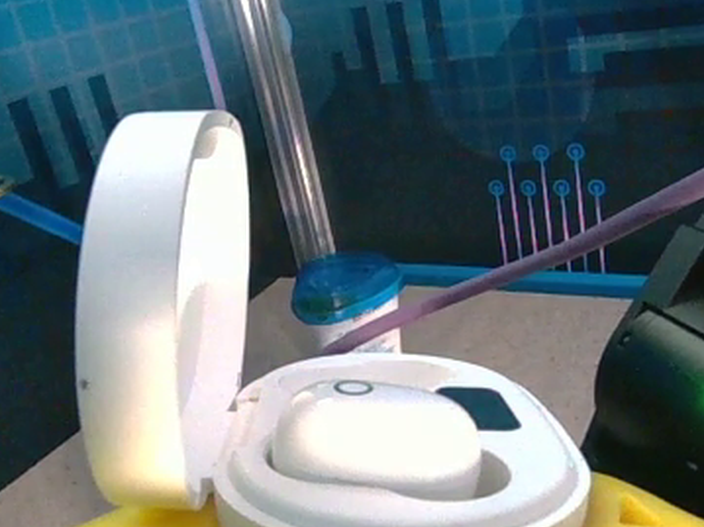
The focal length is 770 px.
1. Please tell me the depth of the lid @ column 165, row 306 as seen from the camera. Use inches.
2.3 inches
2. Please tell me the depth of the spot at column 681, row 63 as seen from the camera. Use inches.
26.5 inches
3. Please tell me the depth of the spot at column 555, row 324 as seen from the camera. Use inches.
28.0 inches
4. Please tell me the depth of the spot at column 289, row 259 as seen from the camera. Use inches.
38.2 inches
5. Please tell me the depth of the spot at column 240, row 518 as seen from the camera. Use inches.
2.7 inches
